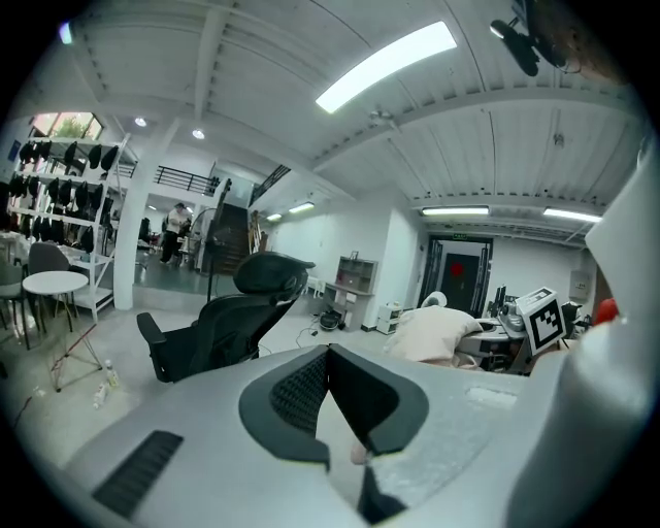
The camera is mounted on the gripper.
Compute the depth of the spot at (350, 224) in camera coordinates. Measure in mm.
It's 3478 mm away.
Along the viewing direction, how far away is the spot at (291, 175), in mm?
I'd say 3399 mm.
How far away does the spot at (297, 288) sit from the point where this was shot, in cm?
Depth: 54.7 cm.
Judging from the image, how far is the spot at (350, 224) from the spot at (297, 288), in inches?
124.0 in or so.
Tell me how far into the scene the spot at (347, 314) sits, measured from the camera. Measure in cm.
Roughly 274.4 cm.
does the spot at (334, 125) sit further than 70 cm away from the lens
yes
